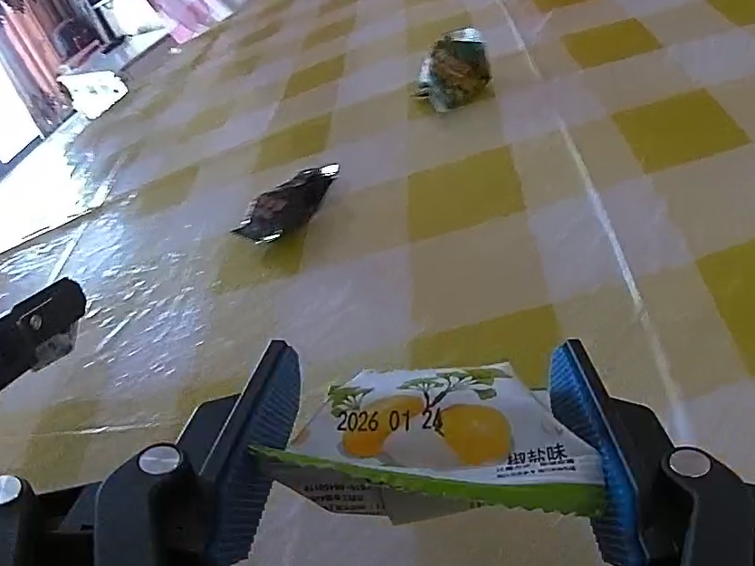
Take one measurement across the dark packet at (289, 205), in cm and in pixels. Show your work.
Actual size ≈ 5.8 cm
Edge pixels: (238, 234), (332, 181)
Size in the image = √((332 − 238)² + (234 − 181)²) = 108 px
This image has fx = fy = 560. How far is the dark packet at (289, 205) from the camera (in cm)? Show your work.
Depth = focal length × actual size ÷ size in the image = 560 × 5.8 ÷ 108 = 30.1 cm
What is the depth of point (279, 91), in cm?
46.9
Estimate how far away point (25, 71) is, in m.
3.958
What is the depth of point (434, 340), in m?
0.206
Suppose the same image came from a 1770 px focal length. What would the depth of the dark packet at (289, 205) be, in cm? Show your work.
Depth = focal length × actual size ÷ size in the image = 1770 × 5.8 ÷ 108 = 95.1 cm
